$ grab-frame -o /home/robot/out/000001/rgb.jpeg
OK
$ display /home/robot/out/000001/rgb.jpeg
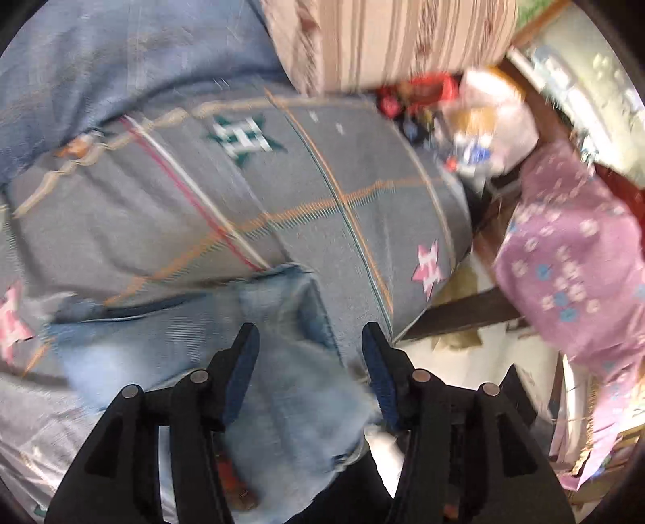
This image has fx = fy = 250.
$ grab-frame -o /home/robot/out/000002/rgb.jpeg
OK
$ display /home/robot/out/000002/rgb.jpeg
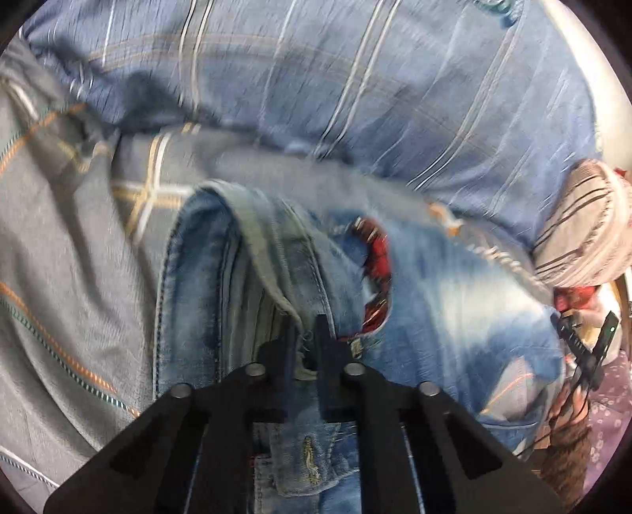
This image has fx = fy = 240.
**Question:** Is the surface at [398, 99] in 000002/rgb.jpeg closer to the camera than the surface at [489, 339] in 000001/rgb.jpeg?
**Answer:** yes

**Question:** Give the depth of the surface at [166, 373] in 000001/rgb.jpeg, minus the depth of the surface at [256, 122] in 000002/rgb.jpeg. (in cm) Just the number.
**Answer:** -3.1

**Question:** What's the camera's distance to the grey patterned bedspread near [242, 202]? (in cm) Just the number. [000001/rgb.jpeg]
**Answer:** 25.7

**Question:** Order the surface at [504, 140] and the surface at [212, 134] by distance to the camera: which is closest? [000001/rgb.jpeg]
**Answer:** surface at [212, 134]

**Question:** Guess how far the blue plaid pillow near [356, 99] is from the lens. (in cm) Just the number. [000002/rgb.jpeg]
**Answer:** 18.2

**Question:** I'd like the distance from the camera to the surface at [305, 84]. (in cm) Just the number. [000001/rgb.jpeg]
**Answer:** 35.4

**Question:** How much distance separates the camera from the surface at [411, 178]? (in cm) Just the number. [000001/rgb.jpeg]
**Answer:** 40.3

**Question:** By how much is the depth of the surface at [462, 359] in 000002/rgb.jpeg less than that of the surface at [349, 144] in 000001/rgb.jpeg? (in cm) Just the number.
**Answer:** 19.2

